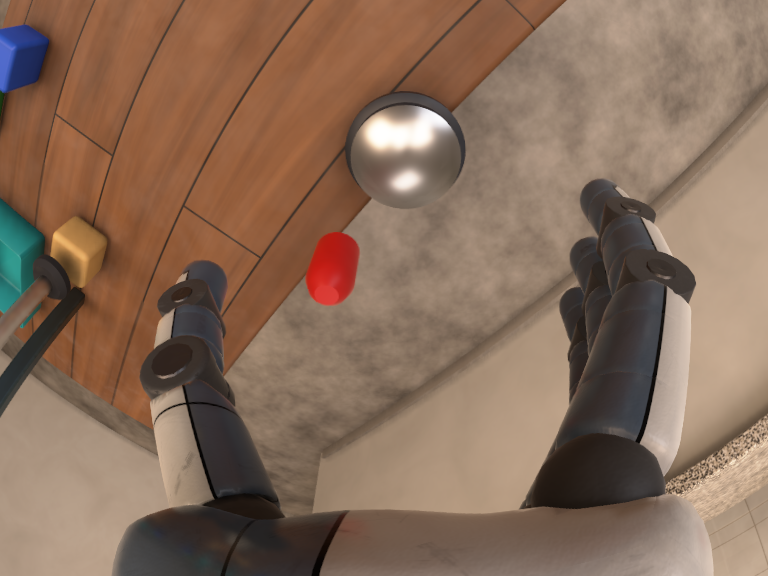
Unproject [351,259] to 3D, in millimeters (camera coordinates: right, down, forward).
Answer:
(-22, -20, 262)

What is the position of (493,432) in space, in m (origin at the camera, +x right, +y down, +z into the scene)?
(0.399, 0.526, 1.282)

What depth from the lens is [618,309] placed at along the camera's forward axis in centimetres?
6.2

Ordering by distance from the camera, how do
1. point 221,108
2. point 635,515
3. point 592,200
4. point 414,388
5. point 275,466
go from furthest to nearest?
point 275,466, point 414,388, point 221,108, point 592,200, point 635,515

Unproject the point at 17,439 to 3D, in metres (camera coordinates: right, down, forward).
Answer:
(-2.709, 1.120, 1.723)

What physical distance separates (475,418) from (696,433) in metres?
0.847

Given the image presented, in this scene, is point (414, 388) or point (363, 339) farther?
point (414, 388)

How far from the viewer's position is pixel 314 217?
0.352 metres

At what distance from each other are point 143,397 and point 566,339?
50.16 inches

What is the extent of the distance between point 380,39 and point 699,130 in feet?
4.664

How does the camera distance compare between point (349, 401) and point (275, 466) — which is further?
point (275, 466)

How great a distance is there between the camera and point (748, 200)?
806 millimetres

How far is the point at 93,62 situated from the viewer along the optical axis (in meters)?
0.249

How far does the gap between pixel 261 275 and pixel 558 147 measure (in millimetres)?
1083

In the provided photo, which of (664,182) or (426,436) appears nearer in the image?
(664,182)

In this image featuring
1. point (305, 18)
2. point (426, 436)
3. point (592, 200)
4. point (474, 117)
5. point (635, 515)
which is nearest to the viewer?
point (635, 515)

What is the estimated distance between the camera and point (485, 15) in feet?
0.783

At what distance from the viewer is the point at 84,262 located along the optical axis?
33.1 cm

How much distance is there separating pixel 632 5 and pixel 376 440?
2.138 metres

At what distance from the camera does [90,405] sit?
2202mm

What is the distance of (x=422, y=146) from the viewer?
266 millimetres

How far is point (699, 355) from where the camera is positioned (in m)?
0.783

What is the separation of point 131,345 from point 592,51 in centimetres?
136.5
